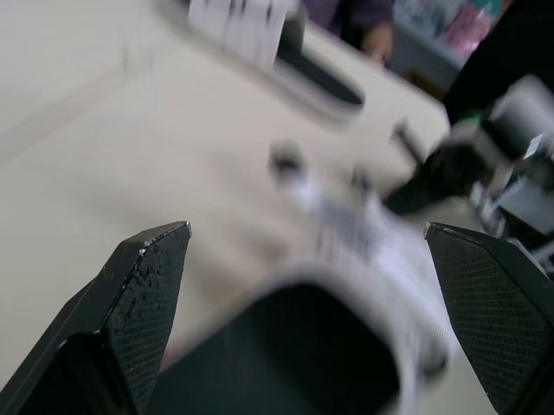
Prompt: Is the camera closer to point column 522, row 180 than to point column 168, row 228? True or false?
Response: false

Prompt: What's the z-distance of point column 454, row 142 from the camera? [cm]
Response: 27.5 cm

Prompt: distance from point column 454, row 142 to point column 153, row 340? [cm]
Response: 27.7 cm

